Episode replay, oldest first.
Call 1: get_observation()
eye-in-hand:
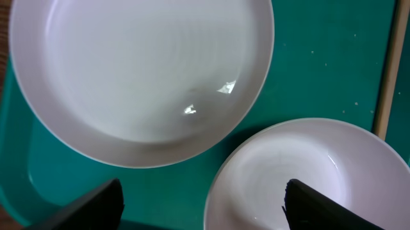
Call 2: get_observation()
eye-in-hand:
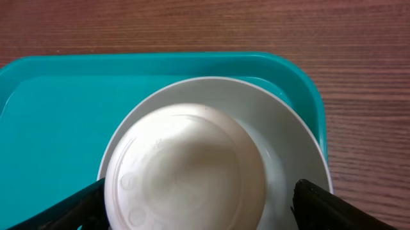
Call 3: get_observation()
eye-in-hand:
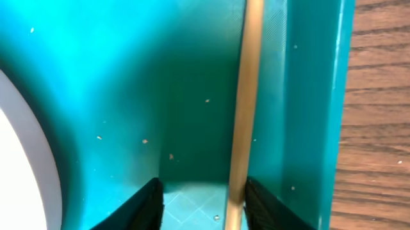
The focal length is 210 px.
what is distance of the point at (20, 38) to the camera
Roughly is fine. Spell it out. eighty-nine millimetres
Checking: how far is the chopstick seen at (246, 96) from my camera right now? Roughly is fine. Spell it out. eighty-three millimetres
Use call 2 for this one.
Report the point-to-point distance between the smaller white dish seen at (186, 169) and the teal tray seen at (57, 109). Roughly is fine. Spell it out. one hundred seventy-six millimetres
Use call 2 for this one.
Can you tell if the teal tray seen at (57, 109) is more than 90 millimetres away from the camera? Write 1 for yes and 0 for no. 1
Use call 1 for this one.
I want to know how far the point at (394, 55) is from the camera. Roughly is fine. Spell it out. one hundred sixty millimetres
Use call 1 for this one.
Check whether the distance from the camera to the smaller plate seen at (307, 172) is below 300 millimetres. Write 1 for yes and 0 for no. 1
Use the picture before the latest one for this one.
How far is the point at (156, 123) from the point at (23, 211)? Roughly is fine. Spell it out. one hundred seventy-four millimetres
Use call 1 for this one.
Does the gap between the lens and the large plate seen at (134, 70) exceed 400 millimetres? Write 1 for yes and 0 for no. 0
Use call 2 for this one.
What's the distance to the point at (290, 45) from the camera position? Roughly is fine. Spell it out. one hundred seventy millimetres
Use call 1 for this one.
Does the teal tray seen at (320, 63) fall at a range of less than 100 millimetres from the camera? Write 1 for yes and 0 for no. 0
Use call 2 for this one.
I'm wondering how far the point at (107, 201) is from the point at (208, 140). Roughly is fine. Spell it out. forty-one millimetres
